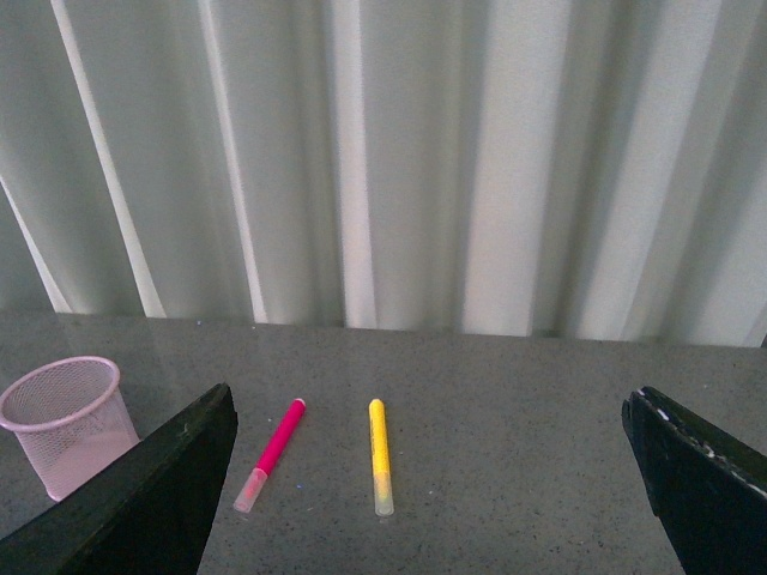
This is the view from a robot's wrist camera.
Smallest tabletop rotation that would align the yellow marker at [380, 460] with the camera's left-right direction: 86 degrees
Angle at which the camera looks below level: 28 degrees
